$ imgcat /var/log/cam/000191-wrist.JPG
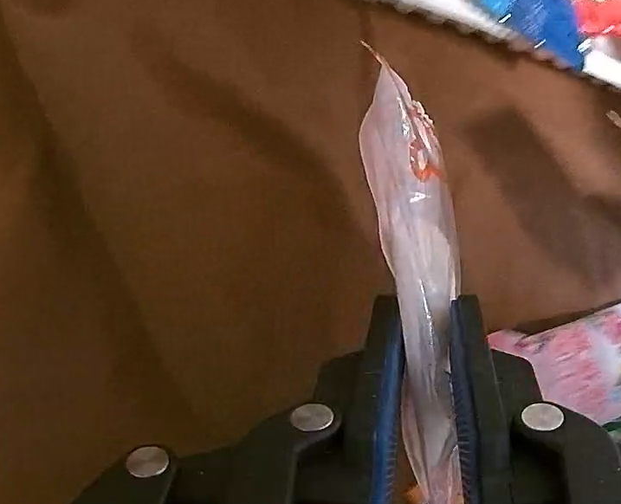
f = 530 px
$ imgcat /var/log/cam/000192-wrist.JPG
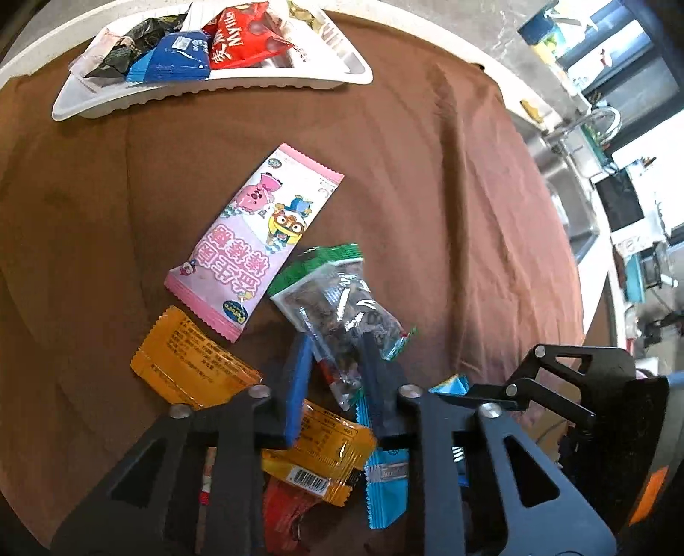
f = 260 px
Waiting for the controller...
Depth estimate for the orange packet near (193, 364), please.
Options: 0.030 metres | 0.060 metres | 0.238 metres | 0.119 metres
0.119 metres
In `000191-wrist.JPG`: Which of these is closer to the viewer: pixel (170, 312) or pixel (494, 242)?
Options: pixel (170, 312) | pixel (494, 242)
pixel (170, 312)
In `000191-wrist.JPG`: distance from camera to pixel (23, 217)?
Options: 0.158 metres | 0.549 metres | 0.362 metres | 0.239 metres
0.158 metres
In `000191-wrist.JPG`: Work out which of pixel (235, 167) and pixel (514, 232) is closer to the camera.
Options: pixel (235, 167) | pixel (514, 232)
pixel (235, 167)
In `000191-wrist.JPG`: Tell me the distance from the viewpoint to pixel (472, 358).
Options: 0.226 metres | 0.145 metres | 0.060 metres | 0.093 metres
0.093 metres
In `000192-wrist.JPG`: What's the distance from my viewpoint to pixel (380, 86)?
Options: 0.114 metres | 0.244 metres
0.244 metres
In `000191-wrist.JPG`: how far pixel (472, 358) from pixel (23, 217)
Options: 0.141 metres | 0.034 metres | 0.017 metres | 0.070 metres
0.141 metres
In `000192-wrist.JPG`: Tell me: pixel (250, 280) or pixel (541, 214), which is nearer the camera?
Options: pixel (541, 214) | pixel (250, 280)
pixel (250, 280)
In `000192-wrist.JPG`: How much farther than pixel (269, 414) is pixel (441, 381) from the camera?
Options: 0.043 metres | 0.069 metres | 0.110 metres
0.110 metres
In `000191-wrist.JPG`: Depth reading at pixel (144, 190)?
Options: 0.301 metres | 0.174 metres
0.174 metres
